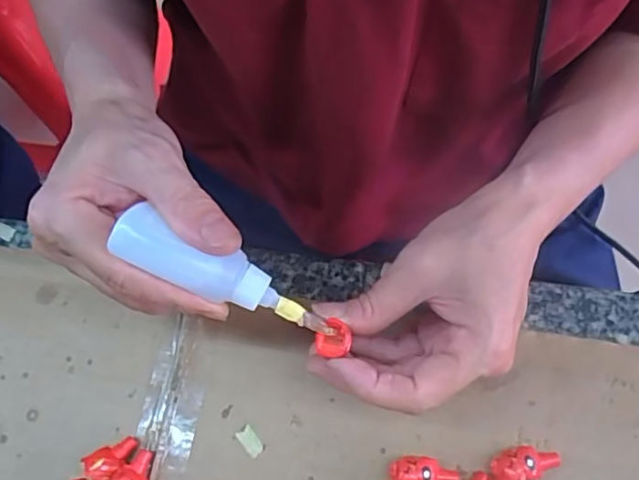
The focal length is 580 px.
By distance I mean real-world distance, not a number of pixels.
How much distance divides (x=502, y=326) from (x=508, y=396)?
66mm

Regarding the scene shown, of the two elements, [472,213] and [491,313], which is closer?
[491,313]

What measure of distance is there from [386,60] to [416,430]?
0.599ft

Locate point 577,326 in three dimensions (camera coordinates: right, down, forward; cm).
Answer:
(13.8, 4.6, 30.2)

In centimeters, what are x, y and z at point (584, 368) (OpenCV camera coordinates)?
(13.6, 6.6, 28.9)

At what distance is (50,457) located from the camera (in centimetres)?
29.4

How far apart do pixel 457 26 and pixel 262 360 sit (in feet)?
0.633

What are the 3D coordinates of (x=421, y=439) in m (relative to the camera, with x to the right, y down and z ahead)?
(0.051, 0.100, 0.283)

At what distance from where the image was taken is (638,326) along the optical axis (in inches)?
11.77

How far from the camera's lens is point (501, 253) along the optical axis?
9.90 inches

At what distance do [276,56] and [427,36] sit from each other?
3.16 inches

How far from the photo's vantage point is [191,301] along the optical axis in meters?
0.236

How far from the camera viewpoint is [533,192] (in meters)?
0.270

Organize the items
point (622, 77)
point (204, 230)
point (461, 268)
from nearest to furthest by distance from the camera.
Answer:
point (204, 230) < point (461, 268) < point (622, 77)

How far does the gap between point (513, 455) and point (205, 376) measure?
158 millimetres

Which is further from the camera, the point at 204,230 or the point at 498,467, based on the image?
the point at 498,467

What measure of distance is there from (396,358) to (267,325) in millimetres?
72

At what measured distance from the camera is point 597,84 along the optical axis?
0.326 metres

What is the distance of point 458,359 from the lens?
23.4 cm

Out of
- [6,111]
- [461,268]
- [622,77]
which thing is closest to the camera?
[461,268]

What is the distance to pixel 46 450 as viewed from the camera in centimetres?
29.6

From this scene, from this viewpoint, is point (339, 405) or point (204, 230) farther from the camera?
point (339, 405)

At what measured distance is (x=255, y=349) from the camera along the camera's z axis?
30.6 cm
